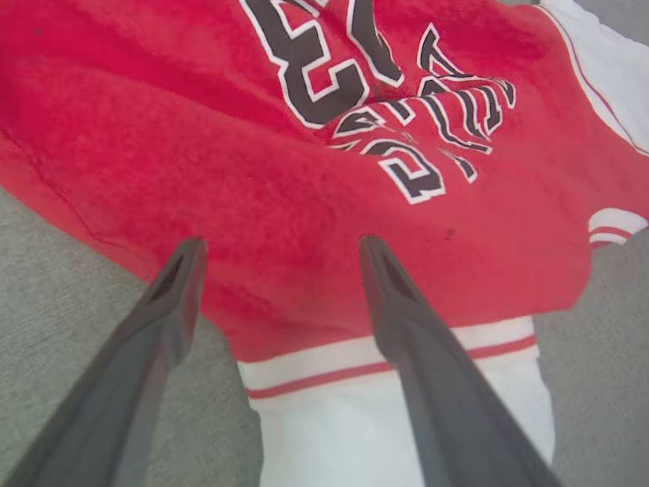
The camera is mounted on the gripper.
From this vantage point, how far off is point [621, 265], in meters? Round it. Approximately 0.25m.
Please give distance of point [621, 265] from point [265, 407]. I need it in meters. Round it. Somewhere around 0.23m.
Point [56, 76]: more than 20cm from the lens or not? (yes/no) No.
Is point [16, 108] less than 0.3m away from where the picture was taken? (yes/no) Yes.
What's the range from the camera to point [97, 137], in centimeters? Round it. Point [97, 137] sits about 15cm away.
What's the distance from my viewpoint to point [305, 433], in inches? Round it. Its depth is about 6in.
